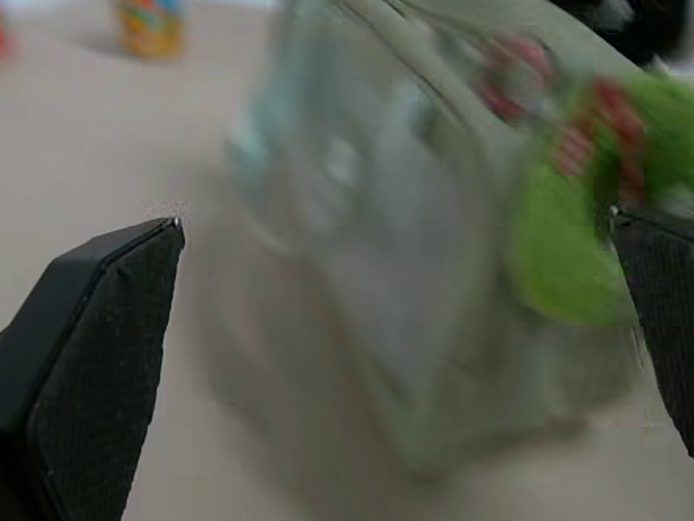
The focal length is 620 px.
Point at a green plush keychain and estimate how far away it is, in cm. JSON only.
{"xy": [636, 138], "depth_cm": 17.1}
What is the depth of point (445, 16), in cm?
22.2
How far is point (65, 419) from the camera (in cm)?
6.3
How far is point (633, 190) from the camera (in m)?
0.177
